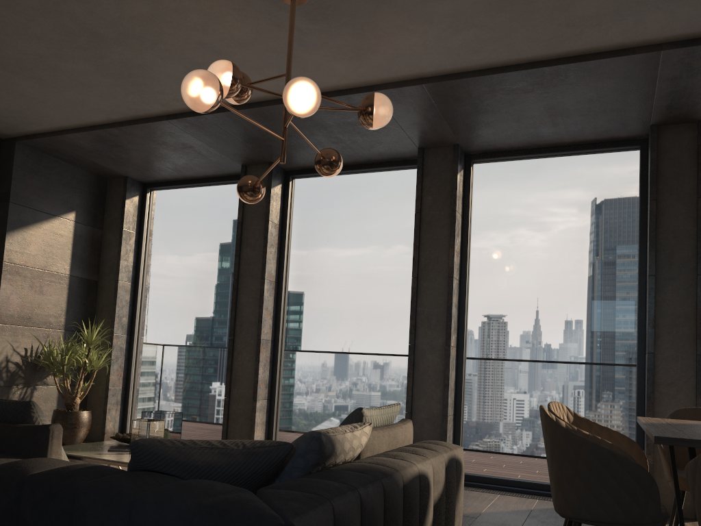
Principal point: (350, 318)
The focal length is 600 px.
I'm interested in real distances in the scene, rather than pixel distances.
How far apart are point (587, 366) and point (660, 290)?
0.84 m

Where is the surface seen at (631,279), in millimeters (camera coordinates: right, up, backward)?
(2324, 320, -5000)

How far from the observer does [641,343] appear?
4885 millimetres

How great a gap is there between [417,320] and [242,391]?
6.35ft

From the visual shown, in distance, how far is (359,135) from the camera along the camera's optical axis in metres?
5.32

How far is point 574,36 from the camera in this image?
12.2 ft

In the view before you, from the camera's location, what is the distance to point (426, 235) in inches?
215

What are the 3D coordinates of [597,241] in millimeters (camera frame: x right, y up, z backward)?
(2097, 654, -5136)

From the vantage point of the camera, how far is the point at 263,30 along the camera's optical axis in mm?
3833

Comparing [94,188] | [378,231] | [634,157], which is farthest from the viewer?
[94,188]

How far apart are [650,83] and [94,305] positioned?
5883mm

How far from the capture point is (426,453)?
108 inches

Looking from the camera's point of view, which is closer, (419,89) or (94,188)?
(419,89)

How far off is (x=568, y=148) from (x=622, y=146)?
1.41ft

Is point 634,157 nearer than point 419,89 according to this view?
No

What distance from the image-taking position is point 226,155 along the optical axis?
6.02m

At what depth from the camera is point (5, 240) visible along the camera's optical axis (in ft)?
19.3

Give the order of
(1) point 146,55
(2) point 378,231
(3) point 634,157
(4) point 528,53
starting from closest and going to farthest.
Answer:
(4) point 528,53 < (1) point 146,55 < (3) point 634,157 < (2) point 378,231

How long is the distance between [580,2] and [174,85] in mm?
2948

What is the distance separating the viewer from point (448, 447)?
307 cm

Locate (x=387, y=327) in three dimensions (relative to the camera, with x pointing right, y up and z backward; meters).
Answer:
(0.35, -0.08, -5.80)

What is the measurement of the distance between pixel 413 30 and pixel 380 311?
2.71 meters

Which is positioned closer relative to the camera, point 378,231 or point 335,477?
point 335,477
